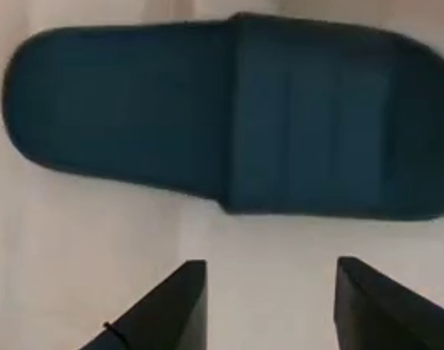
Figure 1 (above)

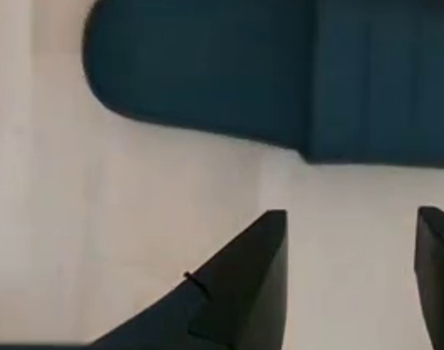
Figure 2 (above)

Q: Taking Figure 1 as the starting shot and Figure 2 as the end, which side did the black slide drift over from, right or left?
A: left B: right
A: A: left
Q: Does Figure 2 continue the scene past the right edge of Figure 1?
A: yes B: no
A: B: no
